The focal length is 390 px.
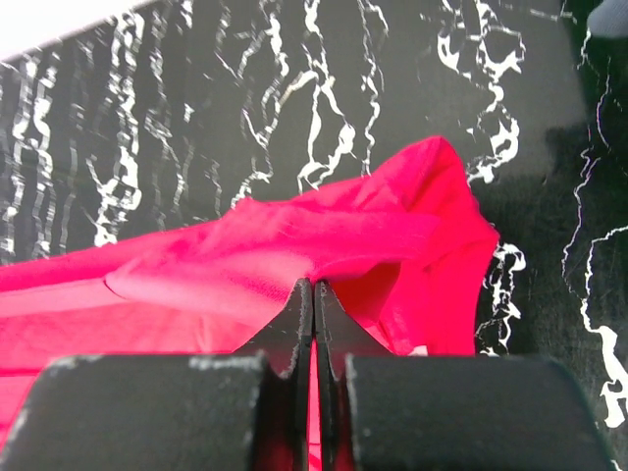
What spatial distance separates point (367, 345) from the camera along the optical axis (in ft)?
0.278

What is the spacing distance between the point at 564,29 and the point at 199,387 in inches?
11.49

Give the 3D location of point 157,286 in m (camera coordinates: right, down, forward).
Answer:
(-0.087, 0.025, 0.207)

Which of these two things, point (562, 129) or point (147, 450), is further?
point (562, 129)

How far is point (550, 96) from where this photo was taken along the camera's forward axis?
231mm

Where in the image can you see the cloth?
[324,236]

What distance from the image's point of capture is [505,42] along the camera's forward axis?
0.245 meters

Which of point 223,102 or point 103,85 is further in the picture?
point 103,85

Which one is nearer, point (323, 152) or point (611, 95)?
point (611, 95)

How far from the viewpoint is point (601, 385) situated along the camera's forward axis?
20.5cm

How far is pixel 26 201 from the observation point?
43.2 centimetres

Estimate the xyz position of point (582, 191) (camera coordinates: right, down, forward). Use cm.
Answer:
(15.2, -2.8, 21.9)

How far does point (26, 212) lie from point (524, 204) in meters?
0.498

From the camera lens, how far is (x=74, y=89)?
0.421 m

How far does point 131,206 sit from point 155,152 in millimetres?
56

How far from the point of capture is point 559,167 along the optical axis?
8.85 inches

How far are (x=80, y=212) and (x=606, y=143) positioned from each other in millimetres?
446

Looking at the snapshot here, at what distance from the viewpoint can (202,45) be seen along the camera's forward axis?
1.149 feet
